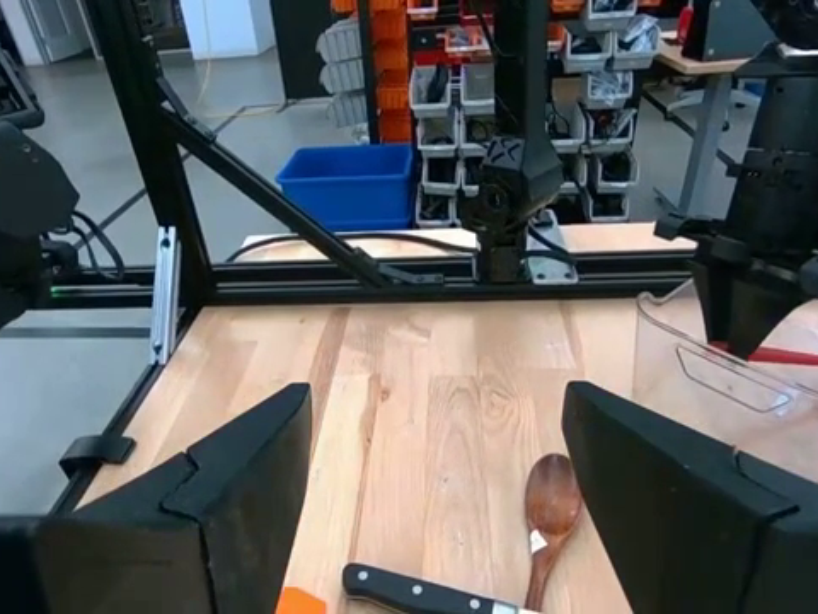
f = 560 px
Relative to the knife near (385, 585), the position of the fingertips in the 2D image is higher.
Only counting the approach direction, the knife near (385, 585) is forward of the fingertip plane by 7 inches.
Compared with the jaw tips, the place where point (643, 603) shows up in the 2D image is lower.
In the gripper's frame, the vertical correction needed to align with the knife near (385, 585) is 9 inches down.
